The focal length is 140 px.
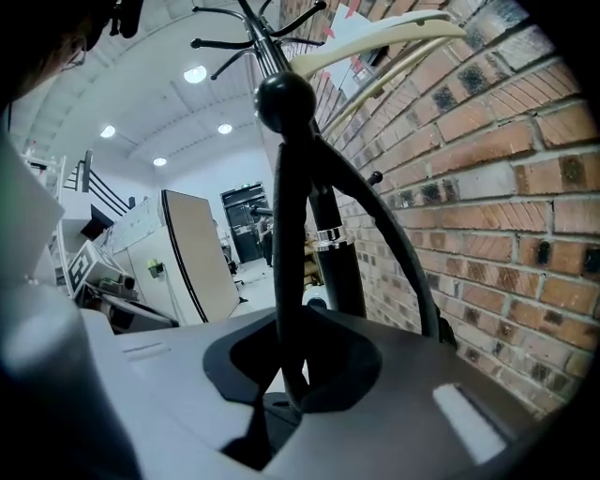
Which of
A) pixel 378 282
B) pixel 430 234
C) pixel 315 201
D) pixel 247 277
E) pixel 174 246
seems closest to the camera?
pixel 315 201

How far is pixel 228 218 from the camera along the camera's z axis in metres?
5.34

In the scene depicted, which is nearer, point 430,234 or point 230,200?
point 430,234

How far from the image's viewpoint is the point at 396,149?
1.019 ft

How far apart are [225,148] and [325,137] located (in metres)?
6.30

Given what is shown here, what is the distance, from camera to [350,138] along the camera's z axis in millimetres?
477

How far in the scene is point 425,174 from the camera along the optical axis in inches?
10.19

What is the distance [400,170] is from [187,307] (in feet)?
6.81

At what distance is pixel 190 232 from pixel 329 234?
1.97 meters

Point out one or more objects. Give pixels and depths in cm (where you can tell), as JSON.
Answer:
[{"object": "white panel", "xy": [192, 254], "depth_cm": 146.6}, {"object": "ball-tipped hook", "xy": [283, 98]}]

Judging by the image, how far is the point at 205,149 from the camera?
4801 mm

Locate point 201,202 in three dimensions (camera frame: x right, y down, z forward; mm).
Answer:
(-1519, -542, 1883)

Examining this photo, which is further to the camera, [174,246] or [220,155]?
[220,155]

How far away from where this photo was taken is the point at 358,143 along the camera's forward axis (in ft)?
1.46

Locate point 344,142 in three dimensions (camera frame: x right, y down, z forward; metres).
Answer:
(0.187, -0.408, 0.520)

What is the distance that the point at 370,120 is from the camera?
342 mm

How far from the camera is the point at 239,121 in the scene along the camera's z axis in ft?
14.73

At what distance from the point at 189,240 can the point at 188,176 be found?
541.8 cm
